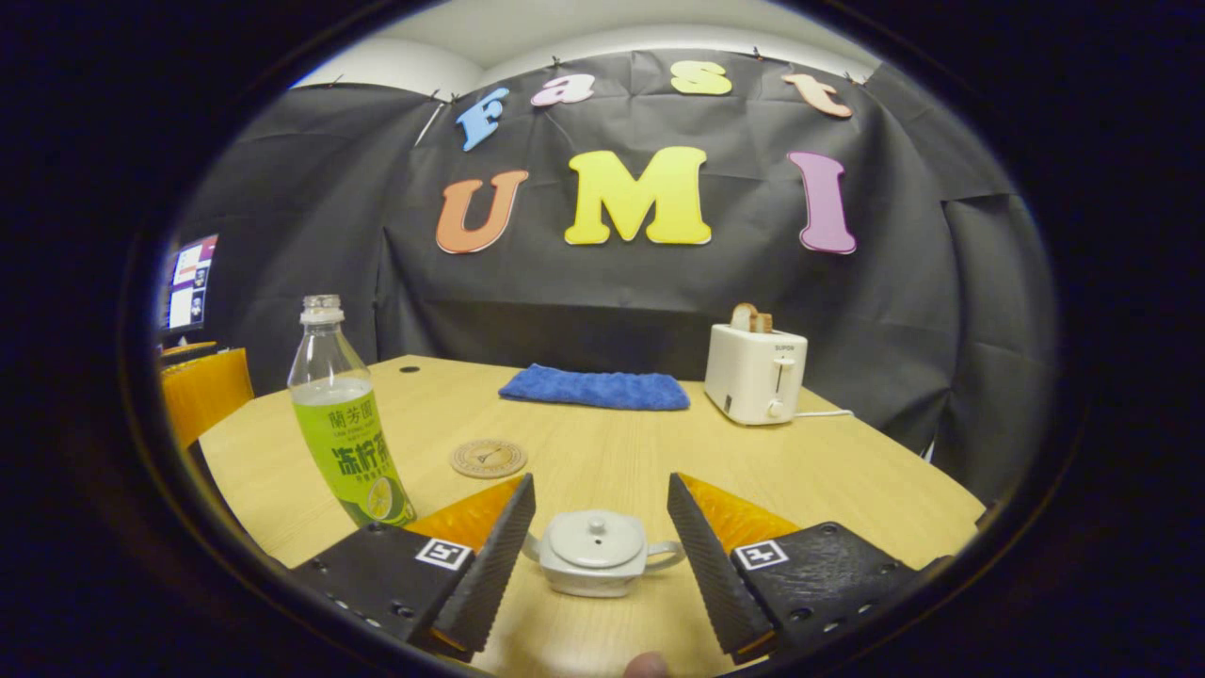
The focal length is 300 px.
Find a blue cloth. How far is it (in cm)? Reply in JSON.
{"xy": [621, 392], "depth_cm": 56.5}
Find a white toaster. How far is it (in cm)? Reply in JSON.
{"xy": [755, 359], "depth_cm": 42.5}
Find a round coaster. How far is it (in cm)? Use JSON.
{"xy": [483, 458], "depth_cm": 31.3}
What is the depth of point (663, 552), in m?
0.13
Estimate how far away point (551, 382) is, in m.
0.60
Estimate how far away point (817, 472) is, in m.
0.27
